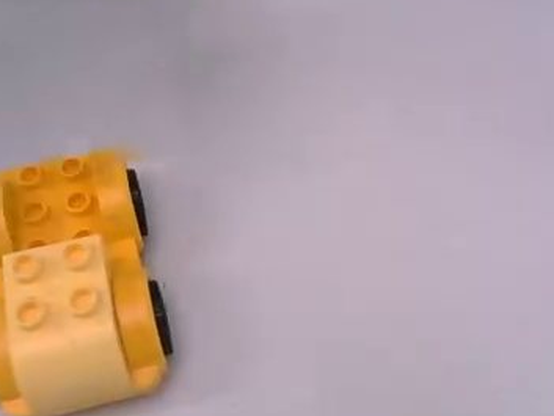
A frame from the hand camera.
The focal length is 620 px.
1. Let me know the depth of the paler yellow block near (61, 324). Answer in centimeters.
18.7cm
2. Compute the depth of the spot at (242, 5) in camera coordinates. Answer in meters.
0.313m
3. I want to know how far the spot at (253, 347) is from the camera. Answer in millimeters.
224mm
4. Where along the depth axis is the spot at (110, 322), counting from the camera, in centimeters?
18.8cm
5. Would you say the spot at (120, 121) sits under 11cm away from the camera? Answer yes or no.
no
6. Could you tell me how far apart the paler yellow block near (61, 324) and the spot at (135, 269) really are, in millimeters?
33mm
